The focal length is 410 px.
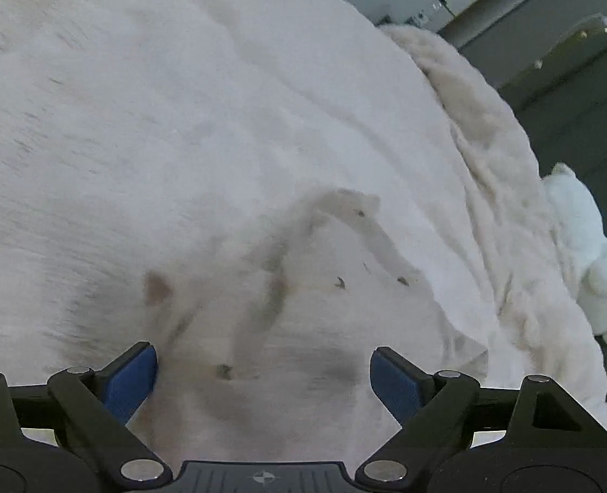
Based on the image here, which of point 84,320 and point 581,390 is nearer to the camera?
point 84,320

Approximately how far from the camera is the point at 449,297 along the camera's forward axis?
0.409 metres

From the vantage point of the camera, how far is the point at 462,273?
46.0 centimetres

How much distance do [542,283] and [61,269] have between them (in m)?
0.642

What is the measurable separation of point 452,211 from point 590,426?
1.552ft

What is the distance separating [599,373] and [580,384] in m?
0.071

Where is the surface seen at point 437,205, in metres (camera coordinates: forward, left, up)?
(0.483, -0.168, 0.051)

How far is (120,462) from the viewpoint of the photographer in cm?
5.7

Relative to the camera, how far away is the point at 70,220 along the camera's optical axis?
0.562 ft

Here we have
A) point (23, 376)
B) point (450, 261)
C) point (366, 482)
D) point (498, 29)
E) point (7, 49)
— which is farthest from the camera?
point (498, 29)

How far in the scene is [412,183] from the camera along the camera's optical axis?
1.517ft

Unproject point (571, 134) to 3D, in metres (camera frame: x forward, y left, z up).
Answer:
(0.887, -0.736, 0.299)

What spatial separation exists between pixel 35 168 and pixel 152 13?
200 millimetres

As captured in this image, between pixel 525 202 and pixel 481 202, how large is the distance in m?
0.149

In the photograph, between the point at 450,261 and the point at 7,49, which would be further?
the point at 450,261

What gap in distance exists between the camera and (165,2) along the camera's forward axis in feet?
1.001

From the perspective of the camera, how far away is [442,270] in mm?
422

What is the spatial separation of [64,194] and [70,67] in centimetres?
9.7

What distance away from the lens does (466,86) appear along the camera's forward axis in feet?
2.401

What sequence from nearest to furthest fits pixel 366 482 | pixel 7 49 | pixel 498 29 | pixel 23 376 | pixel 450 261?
pixel 366 482 < pixel 23 376 < pixel 7 49 < pixel 450 261 < pixel 498 29

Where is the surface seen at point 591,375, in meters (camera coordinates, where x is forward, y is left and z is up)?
(0.485, -0.454, -0.195)

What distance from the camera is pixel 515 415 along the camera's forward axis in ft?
0.238
